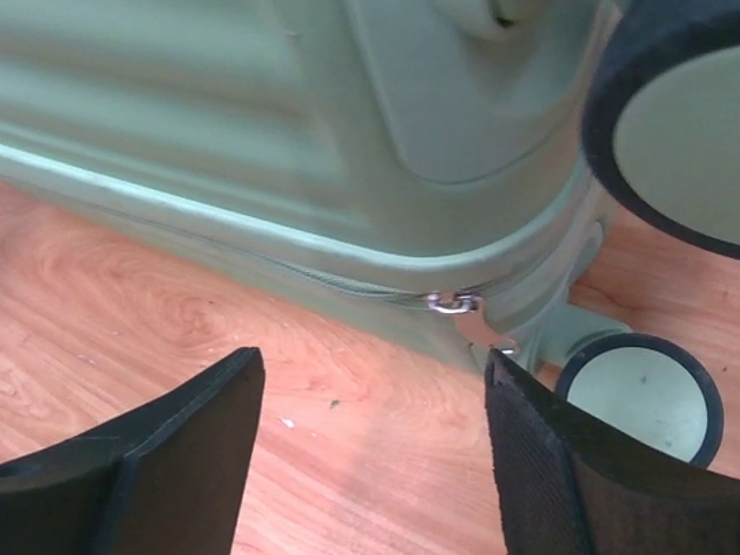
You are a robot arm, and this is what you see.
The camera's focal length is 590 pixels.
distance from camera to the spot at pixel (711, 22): 6.6 centimeters
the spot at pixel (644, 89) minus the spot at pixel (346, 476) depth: -19.5 centimeters
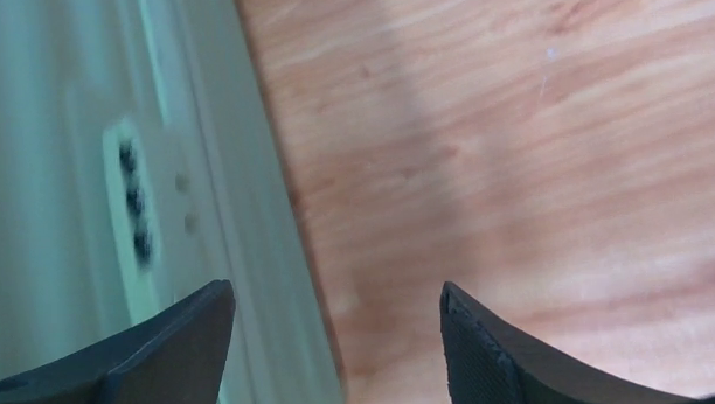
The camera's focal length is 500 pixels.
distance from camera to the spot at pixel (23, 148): 17.0 centimeters
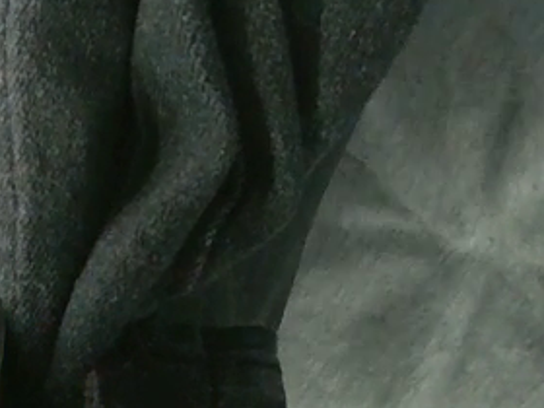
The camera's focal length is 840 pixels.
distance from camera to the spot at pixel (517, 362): 22.8 centimeters
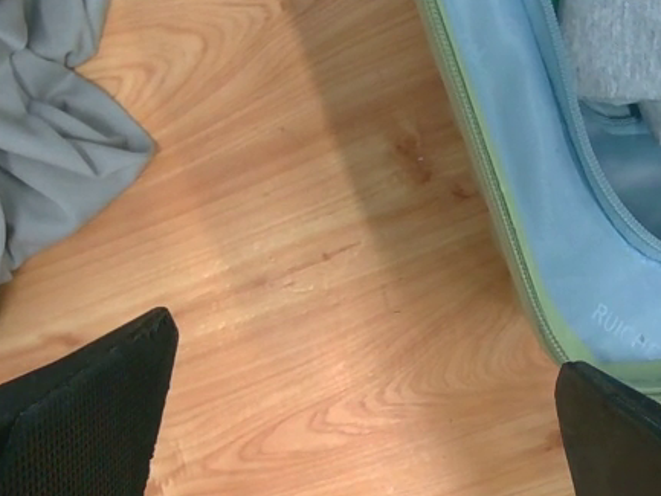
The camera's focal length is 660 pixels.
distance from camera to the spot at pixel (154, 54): 35.0 centimeters
